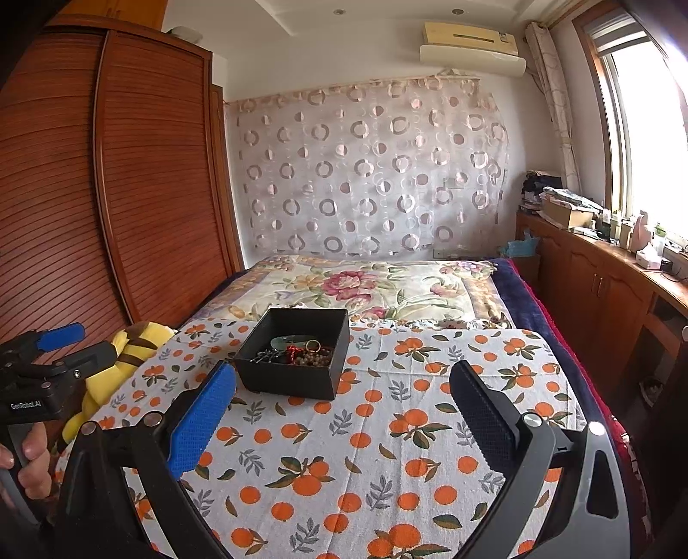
**How far does the orange-print tablecloth located at (387, 430) lie from the point of view of this shot?**
0.8 feet.

**Check which of the yellow striped plush toy located at (125, 348) and the black open box located at (297, 355) is farther from the camera.**
The yellow striped plush toy.

**From this vantage point, how far off is the surface at (376, 67)?**
5.1 feet.

**Calculate the distance from the black open box located at (297, 355) to the surface at (401, 207).**
6.3 feet.

**What's nearer the camera in this picture, the surface at (456, 142) or the surface at (433, 278)?**
The surface at (433, 278).

